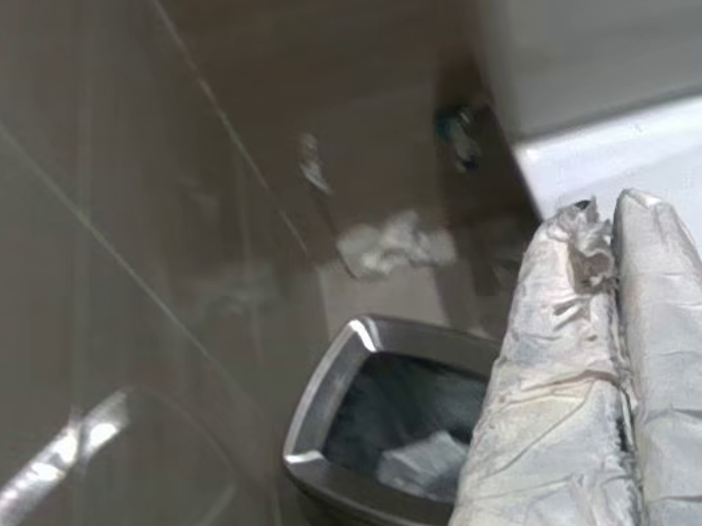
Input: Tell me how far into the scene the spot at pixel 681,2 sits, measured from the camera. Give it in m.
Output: 0.601 metres.
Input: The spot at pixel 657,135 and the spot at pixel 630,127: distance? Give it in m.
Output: 0.023 metres.
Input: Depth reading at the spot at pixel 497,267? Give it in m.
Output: 1.164 metres.
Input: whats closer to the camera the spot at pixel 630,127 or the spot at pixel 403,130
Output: The spot at pixel 630,127.
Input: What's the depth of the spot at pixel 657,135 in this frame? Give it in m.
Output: 0.683 metres.
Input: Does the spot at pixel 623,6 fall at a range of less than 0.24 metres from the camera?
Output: No.
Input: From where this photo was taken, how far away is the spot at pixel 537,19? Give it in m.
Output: 0.599 metres.
